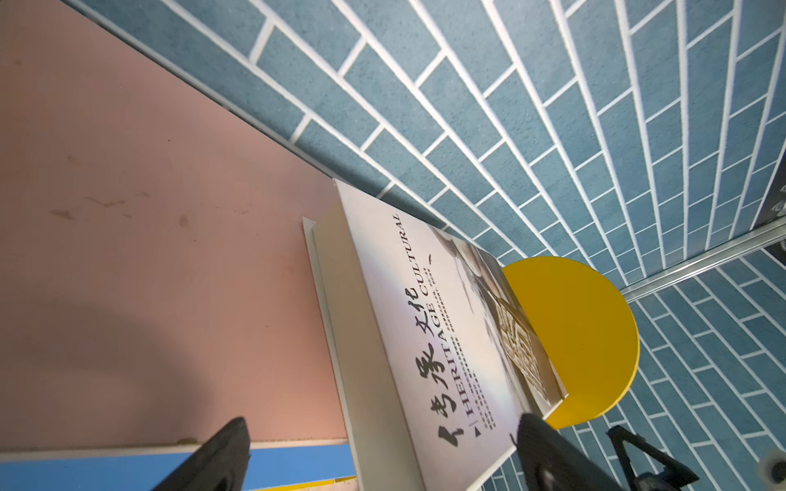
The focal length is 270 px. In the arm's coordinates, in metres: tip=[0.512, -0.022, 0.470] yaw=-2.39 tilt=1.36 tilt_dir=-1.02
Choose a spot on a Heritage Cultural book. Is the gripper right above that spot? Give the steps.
Heritage Cultural book: at (425, 340)
Where the gripper would land: (296, 463)
Gap right in the picture ~ 0.046 m
Gap up in the picture ~ 0.057 m
Picture right, in the arm's axes = (cos(yaw), sin(yaw)) = (cos(-2.39), sin(-2.39)) = (-0.731, -0.683)
Picture up, in the arm's axes = (-sin(yaw), cos(yaw)) = (0.683, -0.731)
Move = gap right * picture right + gap up * picture up = 0.046 * (-0.731, -0.683) + 0.057 * (0.683, -0.731) = (0.005, -0.073) m
Goal = tip + move = (0.512, -0.022) + (0.005, -0.073) = (0.517, -0.095) m
Length of the move = sqrt(0.005**2 + (-0.073)**2) = 0.073 m
Lined up (within 0.02 m)? 0.073 >= 0.02, so no
